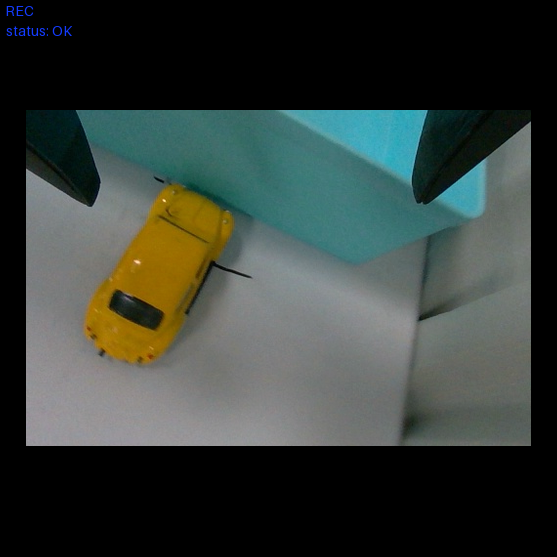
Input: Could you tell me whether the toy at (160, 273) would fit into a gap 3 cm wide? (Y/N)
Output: N.
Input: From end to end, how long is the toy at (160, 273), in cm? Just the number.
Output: 10
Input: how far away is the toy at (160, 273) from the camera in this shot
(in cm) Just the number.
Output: 19
